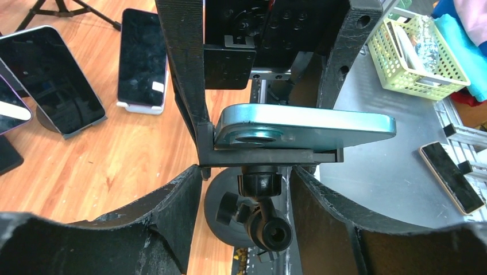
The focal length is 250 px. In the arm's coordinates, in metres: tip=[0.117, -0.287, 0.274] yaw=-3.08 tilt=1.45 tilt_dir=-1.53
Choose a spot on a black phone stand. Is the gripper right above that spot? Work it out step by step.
Black phone stand: at (12, 154)
Going straight down, the gripper lands at: (245, 168)
Gap right in the image ~ -0.290 m
Gap up in the image ~ 0.102 m
Image right, in the arm's axes = (cos(yaw), sin(yaw)) = (cos(-3.08), sin(-3.08)) = (-0.998, -0.062)
Image up, in the arm's axes = (-sin(yaw), cos(yaw)) = (0.062, -0.998)
Move = gap right * image right + gap up * image up = -0.290 * (-0.998, -0.062) + 0.102 * (0.062, -0.998) = (0.296, -0.084) m
Target = tip + move = (0.117, -0.287) + (0.296, -0.084) = (0.413, -0.371) m
Distance to move = sqrt(0.296**2 + (-0.084)**2) = 0.308 m
Lined up (within 0.02 m)? 0.308 >= 0.02, so no
